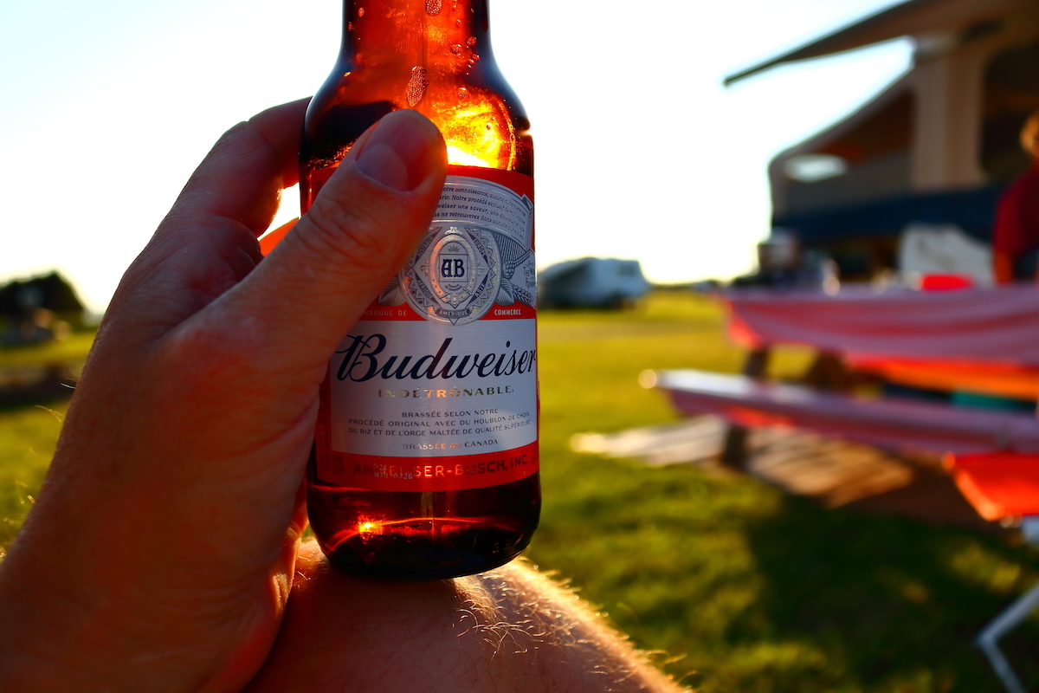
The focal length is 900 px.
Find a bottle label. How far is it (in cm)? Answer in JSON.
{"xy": [443, 353], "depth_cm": 24.3}
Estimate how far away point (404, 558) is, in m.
0.252
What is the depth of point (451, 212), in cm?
24.5
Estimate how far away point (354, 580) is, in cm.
25.6
